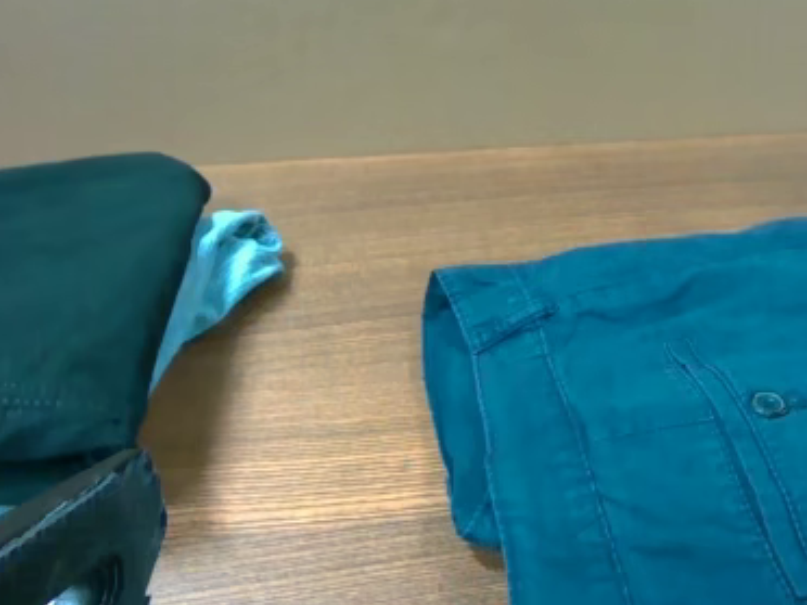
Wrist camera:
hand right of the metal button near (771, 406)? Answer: No
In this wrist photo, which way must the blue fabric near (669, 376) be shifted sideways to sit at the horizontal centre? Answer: Left
